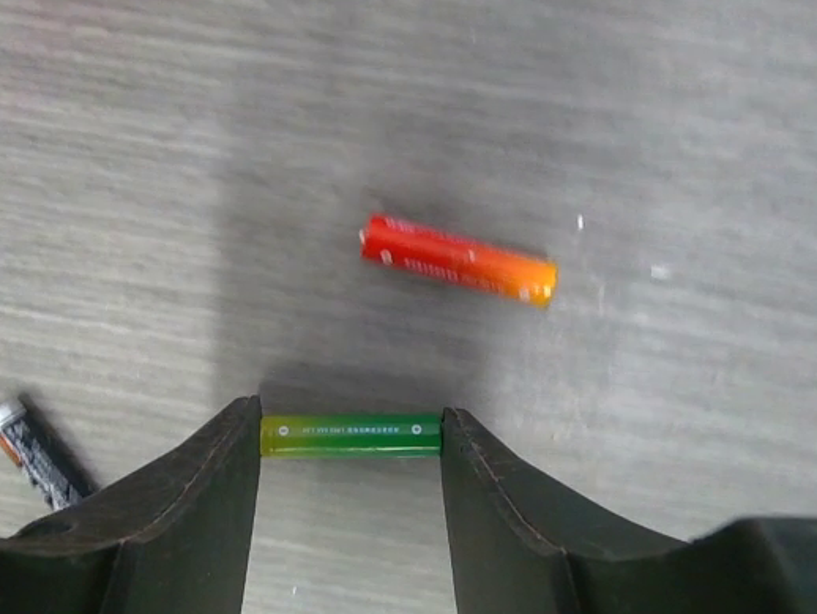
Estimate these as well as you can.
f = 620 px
the red-orange battery at column 428, row 251_width (m) ... 0.010
physical length of the red-orange battery at column 428, row 251 (m) ... 0.043
the green battery at column 347, row 436 distance from viewpoint (m) ... 0.143
Euclidean the green battery at column 347, row 436–the red-orange battery at column 428, row 251 (m) ... 0.046
the red-orange battery at column 428, row 251 distance from lens (m) ... 0.132
